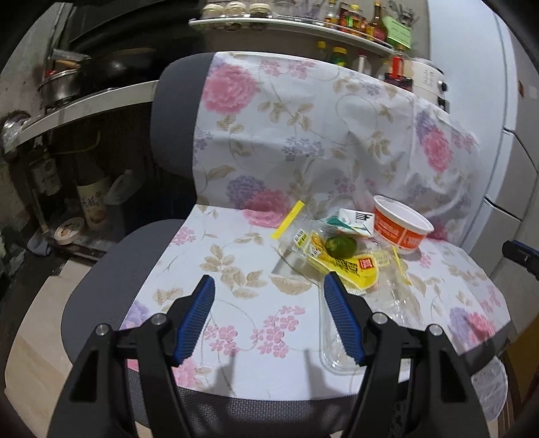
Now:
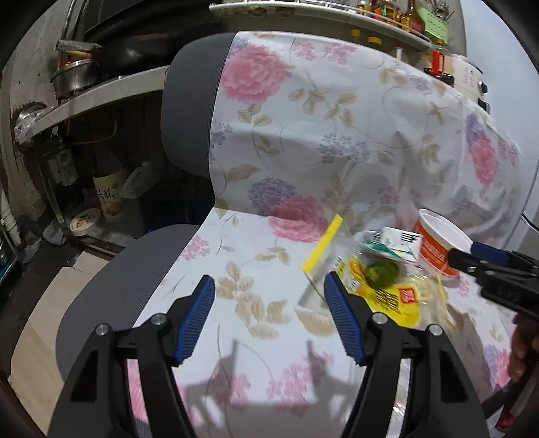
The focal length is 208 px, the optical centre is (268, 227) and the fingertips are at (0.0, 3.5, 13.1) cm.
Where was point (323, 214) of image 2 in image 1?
[290, 205]
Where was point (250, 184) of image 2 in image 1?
[228, 181]
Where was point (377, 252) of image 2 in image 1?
[334, 227]
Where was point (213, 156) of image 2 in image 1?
[196, 159]
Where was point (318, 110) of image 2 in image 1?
[282, 118]
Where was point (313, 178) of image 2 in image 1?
[279, 174]
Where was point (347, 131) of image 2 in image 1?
[305, 134]
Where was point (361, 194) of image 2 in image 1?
[320, 185]
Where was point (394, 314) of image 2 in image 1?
[354, 277]
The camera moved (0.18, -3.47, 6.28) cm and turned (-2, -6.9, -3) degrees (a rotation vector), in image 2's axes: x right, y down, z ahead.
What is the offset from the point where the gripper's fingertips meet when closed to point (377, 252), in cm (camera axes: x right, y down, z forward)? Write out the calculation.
Same point in image 1: (334, 227)
Lens distortion: too large to triangulate
Depth: about 22.4 cm
Right of the camera: about 13.1 cm
Down from the camera: about 3.0 cm
From the fingertips = (right, down, depth) - fingertips = (13.1, 3.0, 22.4) - (0.0, 3.5, 13.1) = (13.1, -0.5, 9.3) cm
Between the fingers? no
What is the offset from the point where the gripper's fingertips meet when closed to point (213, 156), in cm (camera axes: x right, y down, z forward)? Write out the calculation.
Same point in image 1: (196, 159)
Lens distortion: too large to triangulate
Depth: about 31.0 cm
Right of the camera: about -8.8 cm
Down from the camera: about -11.3 cm
From the fingertips = (right, down, depth) - fingertips = (-8.8, -11.3, 31.0) - (0.0, 3.5, 13.1) = (-8.8, -14.8, 17.9) cm
Between the fingers? no
